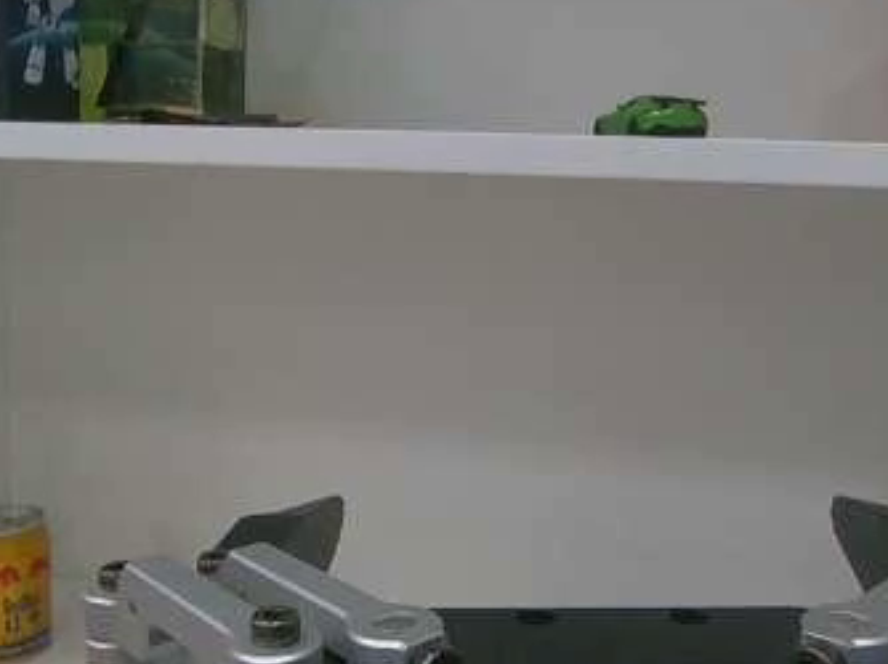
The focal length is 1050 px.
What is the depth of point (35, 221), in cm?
79.4
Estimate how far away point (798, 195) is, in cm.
66.4
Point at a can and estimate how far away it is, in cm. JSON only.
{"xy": [3, 540], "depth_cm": 66.0}
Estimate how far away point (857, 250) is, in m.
0.658
